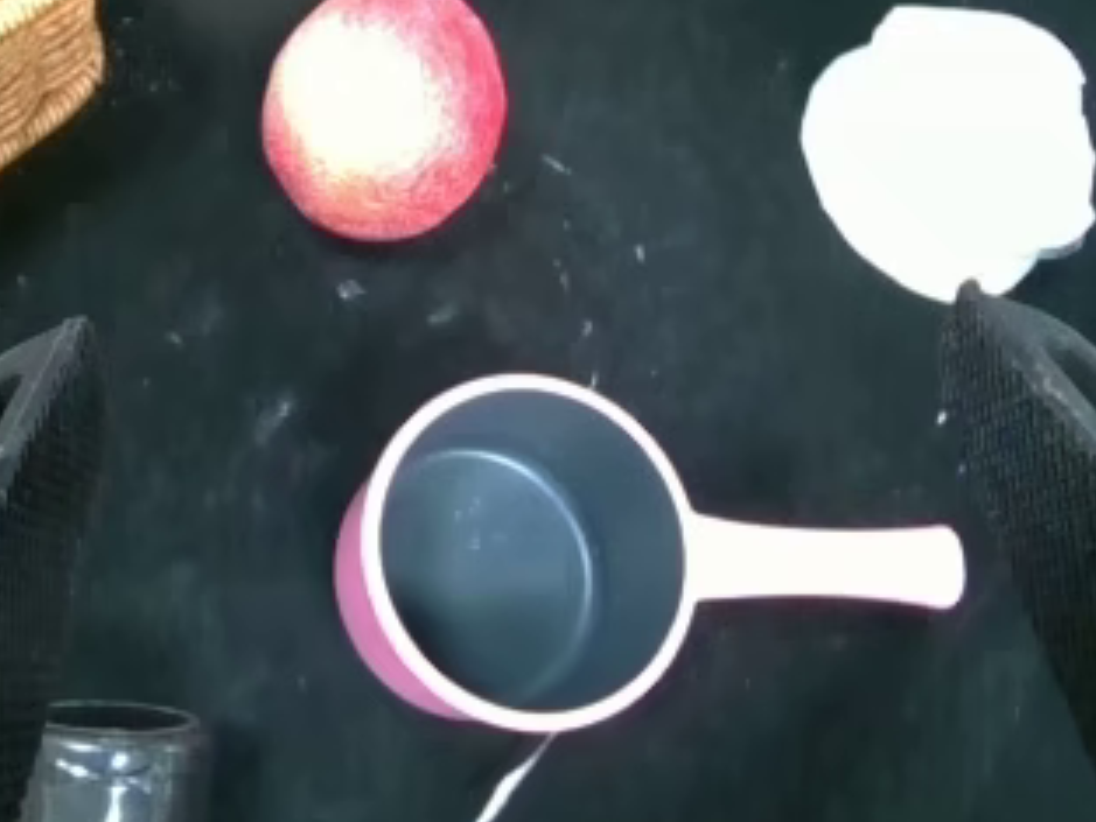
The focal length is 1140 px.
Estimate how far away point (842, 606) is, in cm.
35.5
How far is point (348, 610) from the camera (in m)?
0.30
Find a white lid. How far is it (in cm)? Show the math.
Pixel: (950, 141)
Endpoints: (803, 152), (1094, 152)
Apparent span = 1094 − 803 = 291 px
Actual span ≈ 10.8 cm
Distance = focal length × actual span ÷ apparent span = 1140 × 10.8 ÷ 291 = 42.3 cm
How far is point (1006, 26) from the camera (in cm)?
41.1
